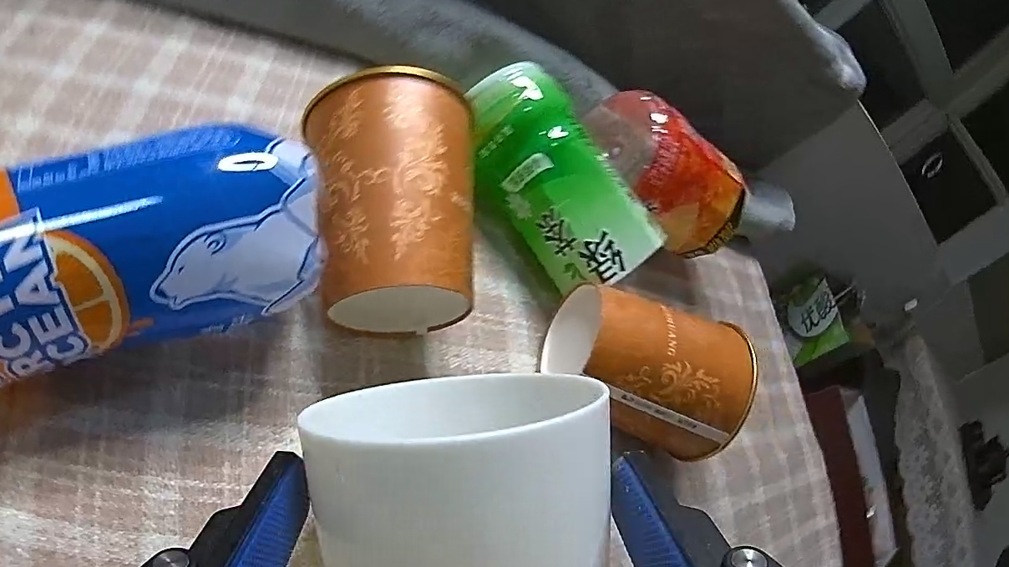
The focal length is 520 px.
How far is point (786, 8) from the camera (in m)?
0.276
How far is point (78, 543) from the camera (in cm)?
10.9
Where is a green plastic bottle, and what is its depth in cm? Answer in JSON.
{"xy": [563, 179], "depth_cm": 22.4}
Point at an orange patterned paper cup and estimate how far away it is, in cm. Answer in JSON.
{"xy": [396, 204], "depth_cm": 15.9}
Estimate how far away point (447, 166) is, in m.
0.172
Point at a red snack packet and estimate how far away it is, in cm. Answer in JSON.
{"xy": [671, 170], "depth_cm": 25.3}
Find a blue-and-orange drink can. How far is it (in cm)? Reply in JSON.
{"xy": [103, 254], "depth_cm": 10.1}
